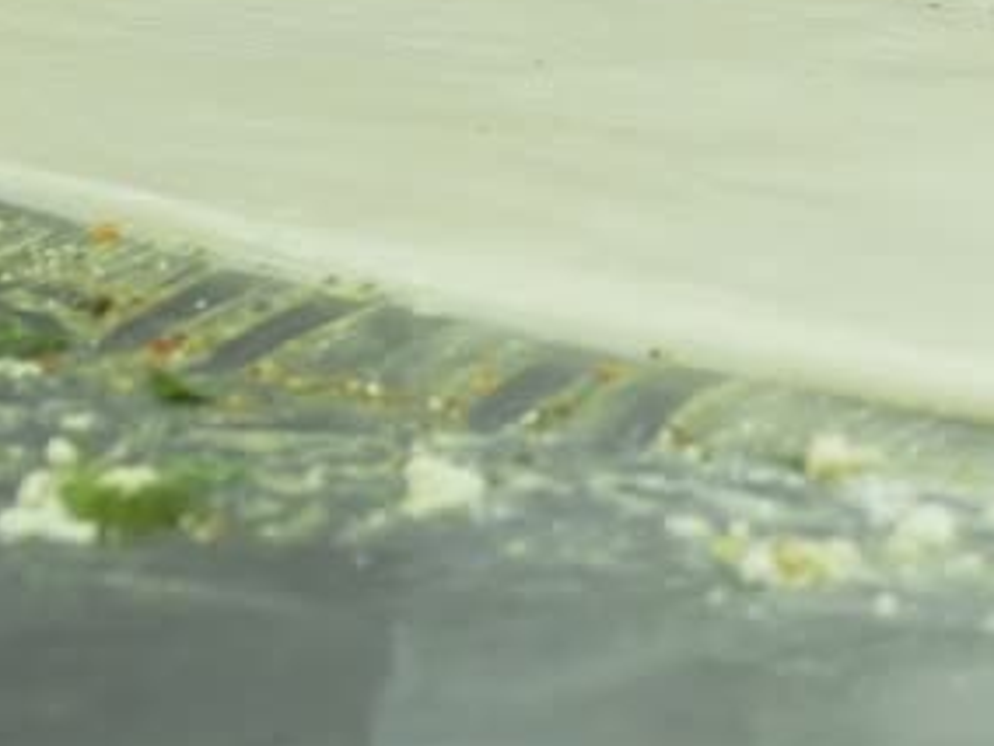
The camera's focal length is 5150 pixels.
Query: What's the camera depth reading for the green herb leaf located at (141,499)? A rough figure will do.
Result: 38 in
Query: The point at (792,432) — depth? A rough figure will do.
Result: 39 in
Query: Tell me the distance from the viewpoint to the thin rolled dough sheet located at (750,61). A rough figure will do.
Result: 44 in
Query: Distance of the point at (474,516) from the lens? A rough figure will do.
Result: 38 in
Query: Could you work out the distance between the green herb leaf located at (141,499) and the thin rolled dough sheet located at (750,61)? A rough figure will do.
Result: 8 in
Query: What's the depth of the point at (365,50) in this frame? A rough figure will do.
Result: 45 in
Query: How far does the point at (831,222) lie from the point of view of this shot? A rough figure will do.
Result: 41 in
